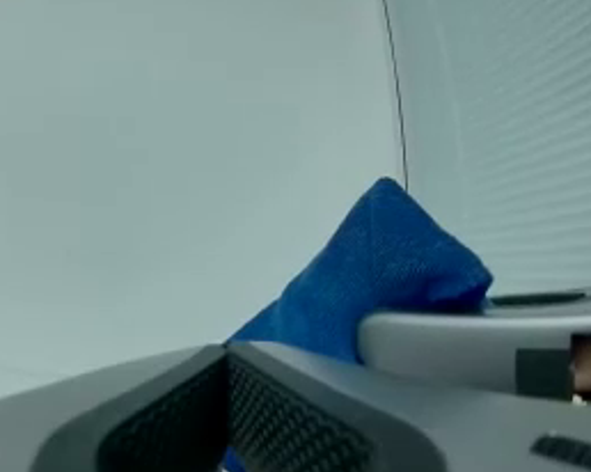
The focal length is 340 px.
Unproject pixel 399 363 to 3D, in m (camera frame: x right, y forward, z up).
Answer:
(0.035, 0.116, -0.043)

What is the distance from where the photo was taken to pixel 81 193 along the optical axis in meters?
0.844

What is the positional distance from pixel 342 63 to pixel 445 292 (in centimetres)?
122.2

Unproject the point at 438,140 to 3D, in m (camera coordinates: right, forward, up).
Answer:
(0.331, 0.759, 0.206)

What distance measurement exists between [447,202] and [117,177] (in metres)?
0.849

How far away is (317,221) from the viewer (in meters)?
1.077

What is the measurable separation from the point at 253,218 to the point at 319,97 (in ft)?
1.562

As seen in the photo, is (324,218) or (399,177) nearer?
(399,177)

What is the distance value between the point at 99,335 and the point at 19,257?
31.6 cm

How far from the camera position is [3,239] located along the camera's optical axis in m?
0.762

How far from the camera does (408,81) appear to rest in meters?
0.836

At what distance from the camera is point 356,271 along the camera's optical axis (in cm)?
13.3

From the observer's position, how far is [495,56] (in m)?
0.591

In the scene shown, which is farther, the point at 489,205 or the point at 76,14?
the point at 76,14

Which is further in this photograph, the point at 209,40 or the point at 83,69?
the point at 209,40

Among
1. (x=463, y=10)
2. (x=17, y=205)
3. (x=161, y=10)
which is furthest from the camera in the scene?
(x=161, y=10)

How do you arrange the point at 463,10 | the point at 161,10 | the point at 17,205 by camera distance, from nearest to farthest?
the point at 463,10
the point at 17,205
the point at 161,10

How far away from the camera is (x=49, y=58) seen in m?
0.812

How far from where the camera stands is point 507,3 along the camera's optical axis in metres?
0.540

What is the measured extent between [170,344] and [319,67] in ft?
3.319

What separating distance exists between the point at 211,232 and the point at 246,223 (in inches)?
4.11

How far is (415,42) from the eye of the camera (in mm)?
793

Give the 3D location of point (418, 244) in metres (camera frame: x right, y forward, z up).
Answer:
(0.042, 0.121, -0.003)
